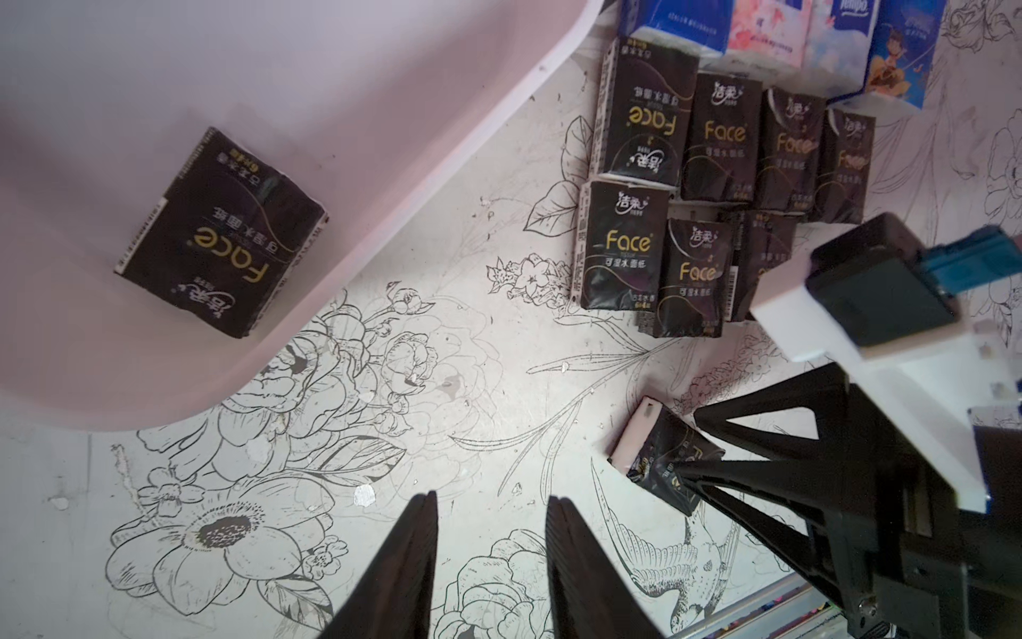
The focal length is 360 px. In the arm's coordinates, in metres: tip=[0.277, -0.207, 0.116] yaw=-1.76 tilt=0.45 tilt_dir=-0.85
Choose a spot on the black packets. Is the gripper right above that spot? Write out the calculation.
Black packets: pixel (714, 145)
Where the gripper would land: (439, 389)
Error right in the image ~ 0.148 m
Error up in the image ~ 0.123 m
Image right, in the arm's axes = (cos(yaw), sin(yaw)) = (cos(-1.76), sin(-1.76)) = (-0.188, -0.982)
Image up, in the arm's axes = (-sin(yaw), cos(yaw)) = (0.982, -0.188)
Move = error right * image right + error up * image up = 0.148 * (-0.188, -0.982) + 0.123 * (0.982, -0.188) = (0.093, -0.168) m
Target = tip + move = (0.277, -0.207) + (0.093, -0.168) = (0.370, -0.375) m
Distance to move = sqrt(0.093**2 + (-0.168)**2) = 0.192 m
Lined up (within 0.02 m)? 0.192 >= 0.02, so no
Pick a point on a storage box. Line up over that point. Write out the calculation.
Storage box: pixel (139, 67)
Where the gripper would land: (439, 389)
Error right in the image ~ -0.117 m
Error up in the image ~ 0.137 m
Image right, in the arm's axes = (cos(yaw), sin(yaw)) = (cos(-1.76), sin(-1.76)) = (-0.188, -0.982)
Image up, in the arm's axes = (-sin(yaw), cos(yaw)) = (0.982, -0.188)
Move = error right * image right + error up * image up = -0.117 * (-0.188, -0.982) + 0.137 * (0.982, -0.188) = (0.157, 0.089) m
Target = tip + move = (0.277, -0.207) + (0.157, 0.089) = (0.434, -0.118) m
Distance to move = sqrt(0.157**2 + 0.089**2) = 0.180 m
Lined up already (within 0.02 m)? 0.180 >= 0.02, so no
